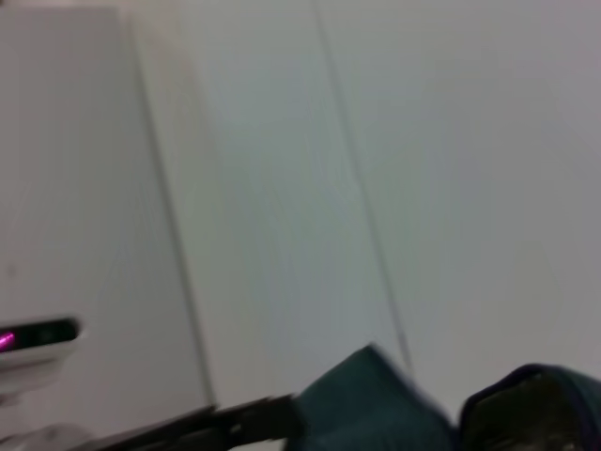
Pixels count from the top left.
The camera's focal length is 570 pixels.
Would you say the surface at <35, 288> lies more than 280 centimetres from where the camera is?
No.
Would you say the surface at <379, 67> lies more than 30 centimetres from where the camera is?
Yes.
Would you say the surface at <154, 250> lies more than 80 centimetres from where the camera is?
Yes.
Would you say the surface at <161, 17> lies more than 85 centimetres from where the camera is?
Yes.
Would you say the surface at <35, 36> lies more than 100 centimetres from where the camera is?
Yes.
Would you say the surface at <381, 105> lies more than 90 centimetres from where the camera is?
No.
